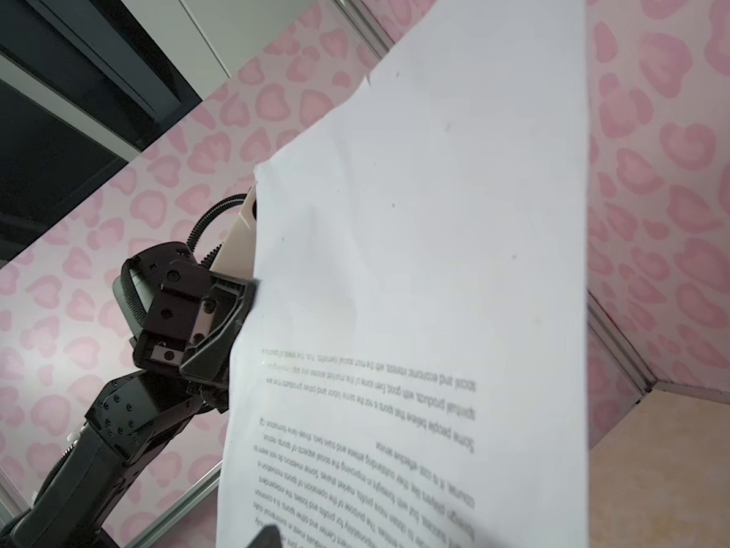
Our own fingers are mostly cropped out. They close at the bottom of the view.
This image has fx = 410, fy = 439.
How far in front of the end effector tip, along its axis, is the sheet at pixel (428,323)?

about 3.5cm

How much should the hand move in the plane perpendicular to the gripper's axis to point right at the sheet at pixel (428,323)?

right: 0.7cm; up: 3.6cm

